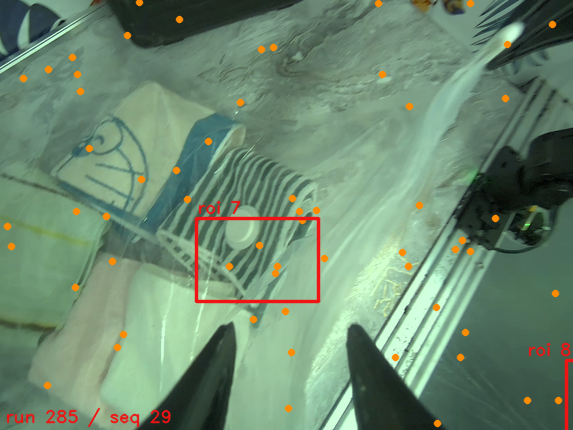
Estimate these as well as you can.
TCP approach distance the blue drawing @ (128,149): 12 inches
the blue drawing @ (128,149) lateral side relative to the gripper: Left
